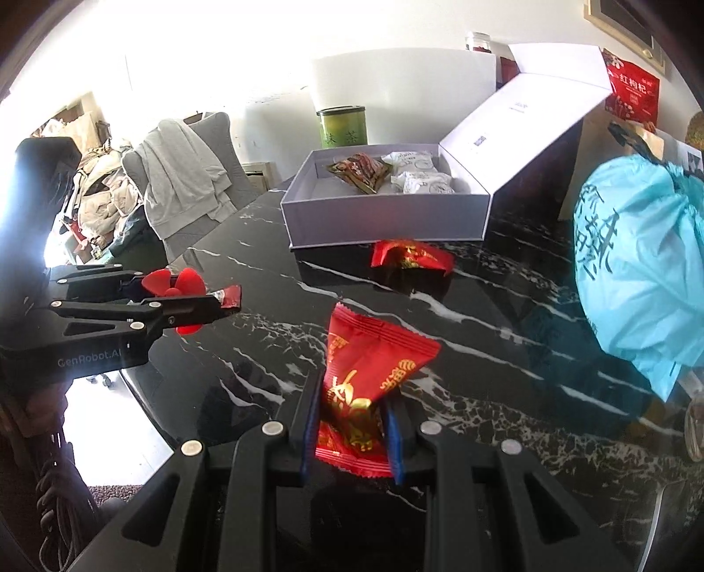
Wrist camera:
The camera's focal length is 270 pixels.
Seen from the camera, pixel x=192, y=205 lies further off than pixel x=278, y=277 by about 0.50 m.
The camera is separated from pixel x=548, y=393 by 0.15 m.
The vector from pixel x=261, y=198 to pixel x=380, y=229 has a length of 0.27 m.
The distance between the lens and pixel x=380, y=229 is 0.28 m.
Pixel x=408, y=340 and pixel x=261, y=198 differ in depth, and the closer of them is pixel x=408, y=340.
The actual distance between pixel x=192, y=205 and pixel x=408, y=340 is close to 0.94 m.
